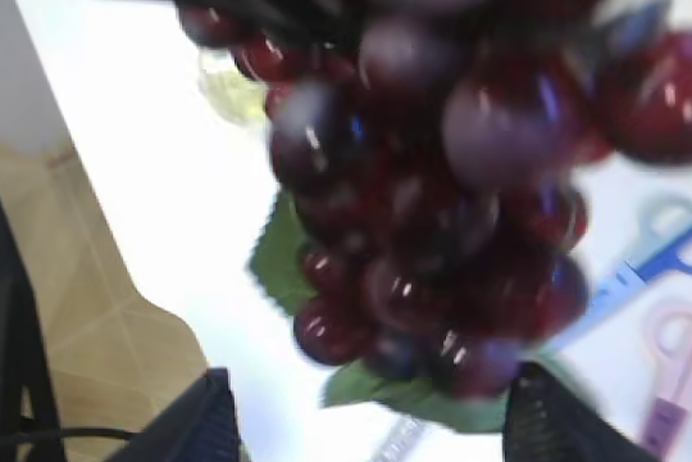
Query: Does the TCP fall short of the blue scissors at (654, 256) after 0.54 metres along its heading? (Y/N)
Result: N
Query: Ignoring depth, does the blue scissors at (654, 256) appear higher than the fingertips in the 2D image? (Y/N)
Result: Y
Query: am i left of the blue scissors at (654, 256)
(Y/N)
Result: Y
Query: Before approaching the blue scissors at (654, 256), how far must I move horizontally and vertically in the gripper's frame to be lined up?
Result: 0.172 metres to the right / 0.082 metres down
